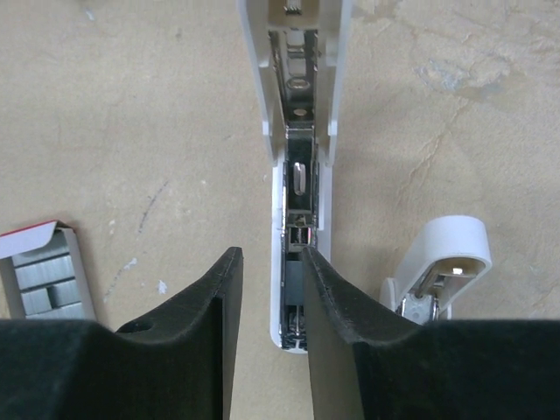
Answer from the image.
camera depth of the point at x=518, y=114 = 19.1 centimeters
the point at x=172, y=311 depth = 8.2 centimeters
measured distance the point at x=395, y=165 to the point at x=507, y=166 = 5.5 centimeters
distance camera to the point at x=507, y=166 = 19.1 centimeters
